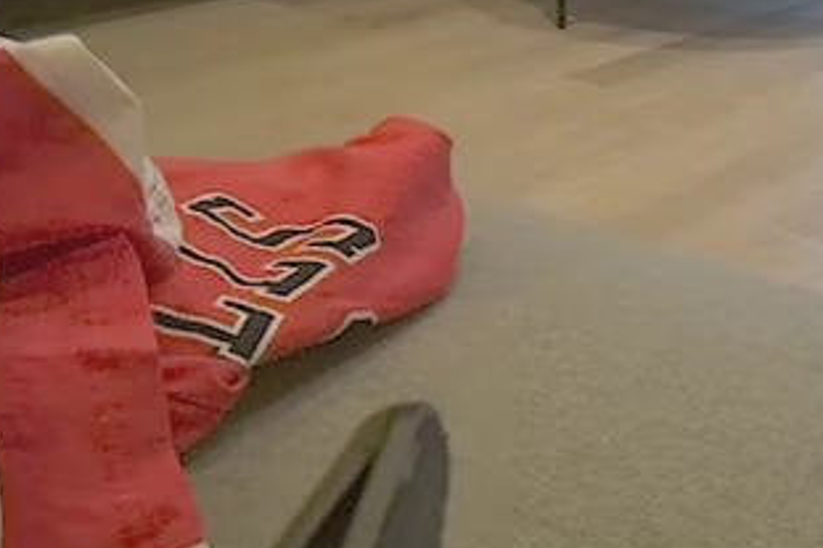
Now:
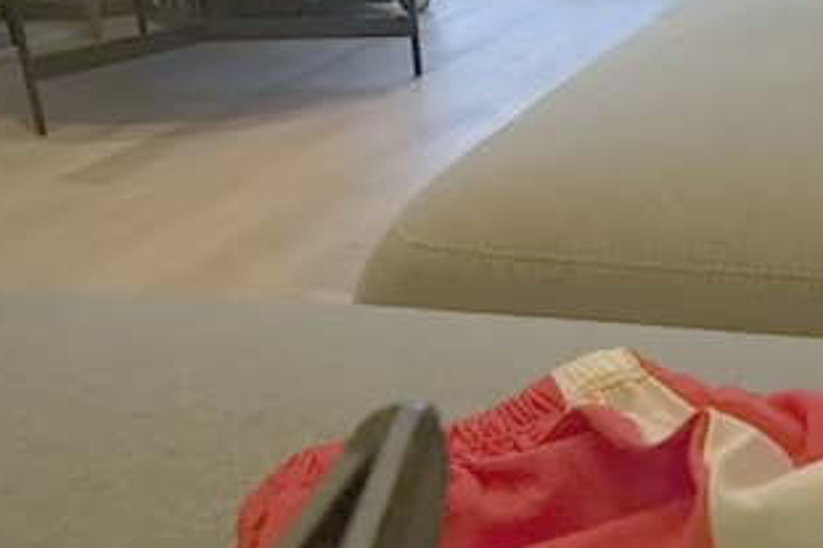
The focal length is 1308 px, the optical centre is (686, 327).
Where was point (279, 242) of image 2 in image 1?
[765, 175]
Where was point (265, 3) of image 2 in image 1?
out of view
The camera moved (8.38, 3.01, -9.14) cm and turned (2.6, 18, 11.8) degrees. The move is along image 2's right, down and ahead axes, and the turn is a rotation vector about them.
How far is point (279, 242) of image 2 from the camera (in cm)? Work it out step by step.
In image 1: (765, 175)
Lens distortion: small
Without the rotation = (765, 175) rotated by (-2.6, -18, -11.8) degrees = (322, 261)
Shift in x = 322 - 279 = 43 px
Pixels from centre = 322 - 686 = -364 px
Depth = (focal length * move right - pixels from centre * move ahead) / shift = (1308 * 8.38 - (-364) * (-9.14)) / 43 = (10961.04 - 3326.96) / 43 = 7634.08 / 43 = 177.5 cm
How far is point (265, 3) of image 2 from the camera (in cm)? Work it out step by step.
In image 1: out of view, so can't triangulate
Depth ~ 300.4 cm
